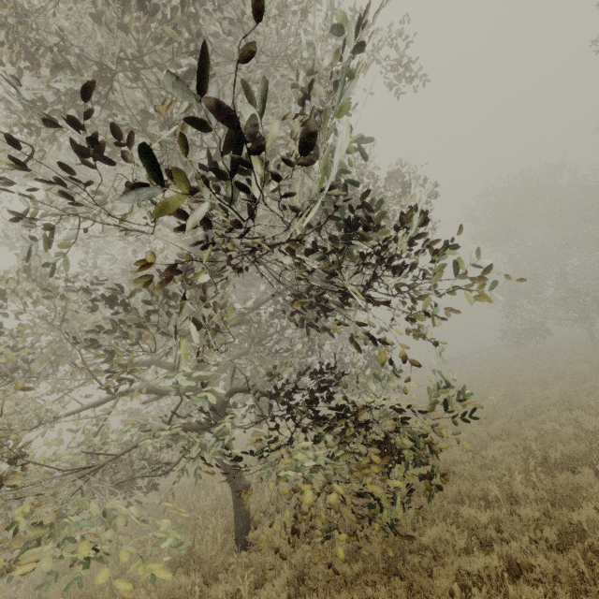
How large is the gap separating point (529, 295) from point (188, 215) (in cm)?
3274

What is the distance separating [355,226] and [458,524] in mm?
6033

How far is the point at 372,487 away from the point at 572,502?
4.70m

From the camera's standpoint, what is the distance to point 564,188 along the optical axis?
2531 centimetres

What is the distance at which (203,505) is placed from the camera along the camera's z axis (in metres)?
8.41

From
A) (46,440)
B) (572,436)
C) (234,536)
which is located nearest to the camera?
(46,440)

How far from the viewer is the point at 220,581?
5.71 metres

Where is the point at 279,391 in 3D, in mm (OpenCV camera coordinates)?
(-326, 1492, 4848)

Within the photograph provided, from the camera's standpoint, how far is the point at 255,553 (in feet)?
20.7

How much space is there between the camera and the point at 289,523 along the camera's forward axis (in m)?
6.73

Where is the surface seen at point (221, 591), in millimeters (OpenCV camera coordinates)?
(-1331, 4966, 5102)

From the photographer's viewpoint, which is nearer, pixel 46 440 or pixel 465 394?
pixel 465 394

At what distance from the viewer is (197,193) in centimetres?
157

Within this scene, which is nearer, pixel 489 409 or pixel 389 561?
pixel 389 561

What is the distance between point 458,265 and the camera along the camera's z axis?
124 inches

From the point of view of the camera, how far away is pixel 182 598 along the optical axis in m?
5.46

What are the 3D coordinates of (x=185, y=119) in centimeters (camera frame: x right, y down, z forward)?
(-42, -66, 110)

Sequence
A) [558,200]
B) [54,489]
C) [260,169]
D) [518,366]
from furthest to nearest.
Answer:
[558,200] > [518,366] > [54,489] > [260,169]

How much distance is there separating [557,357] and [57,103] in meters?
29.3

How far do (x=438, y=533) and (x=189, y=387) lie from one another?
5.60 metres

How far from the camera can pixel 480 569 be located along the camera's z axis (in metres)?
4.33

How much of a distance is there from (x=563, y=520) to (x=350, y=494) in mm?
3907

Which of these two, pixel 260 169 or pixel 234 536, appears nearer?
pixel 260 169
